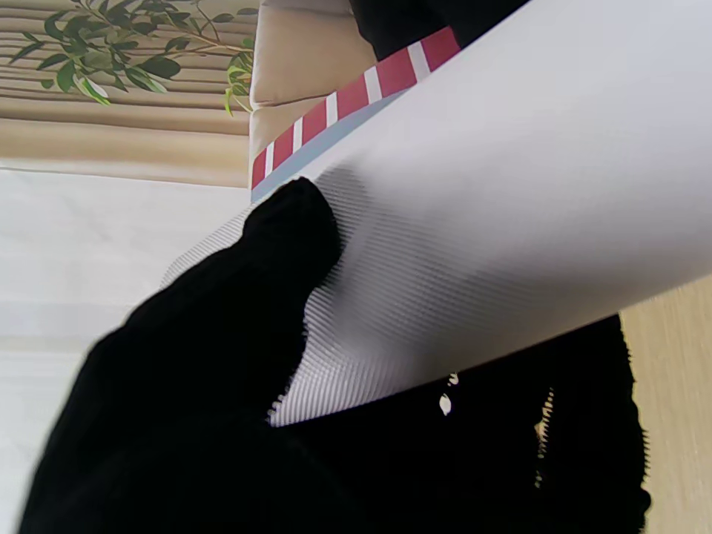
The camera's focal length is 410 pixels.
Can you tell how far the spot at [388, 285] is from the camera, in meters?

Close to 0.093m.

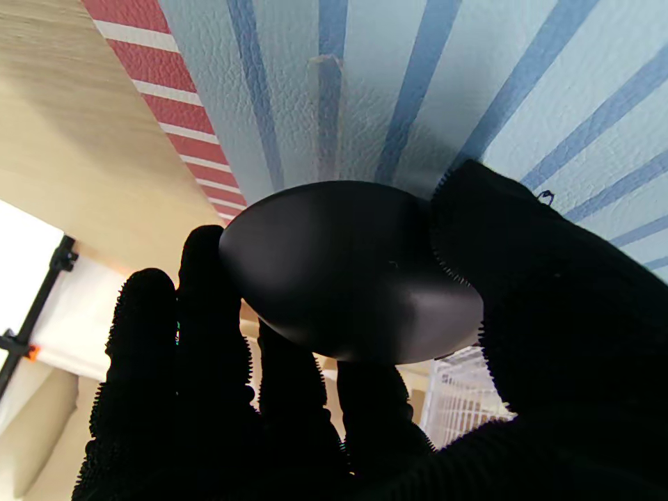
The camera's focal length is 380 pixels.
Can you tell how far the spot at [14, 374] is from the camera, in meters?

Close to 0.592m.

